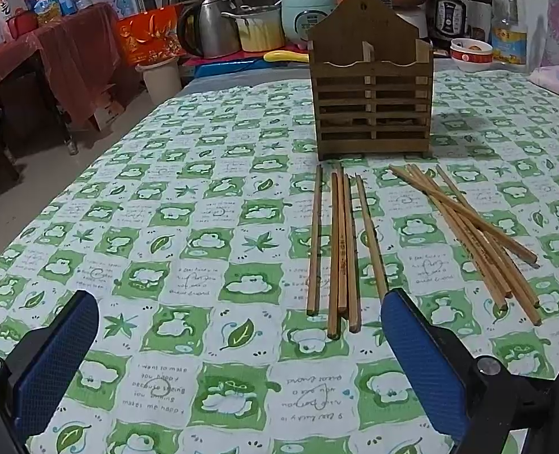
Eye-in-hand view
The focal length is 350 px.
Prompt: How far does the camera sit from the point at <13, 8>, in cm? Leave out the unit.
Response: 117.1

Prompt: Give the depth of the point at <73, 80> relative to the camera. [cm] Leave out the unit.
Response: 147.2

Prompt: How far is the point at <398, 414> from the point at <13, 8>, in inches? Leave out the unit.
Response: 85.7

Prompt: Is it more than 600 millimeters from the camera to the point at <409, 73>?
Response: nope

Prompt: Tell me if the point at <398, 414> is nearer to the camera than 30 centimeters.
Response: yep

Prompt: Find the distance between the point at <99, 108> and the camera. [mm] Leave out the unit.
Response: 1827

